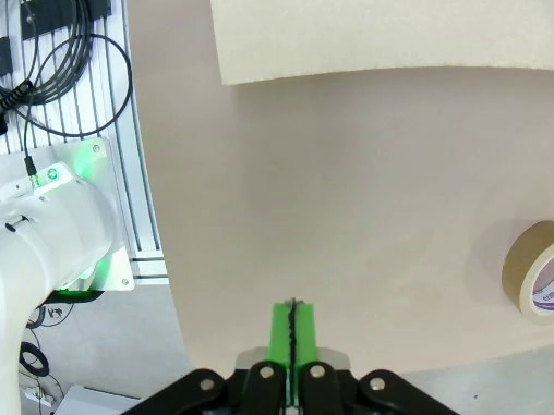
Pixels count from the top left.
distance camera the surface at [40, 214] It's 41.7 cm away.
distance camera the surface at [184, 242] It's 39.5 cm away.
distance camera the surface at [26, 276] It's 35.3 cm away.
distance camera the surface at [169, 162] It's 36.9 cm away.
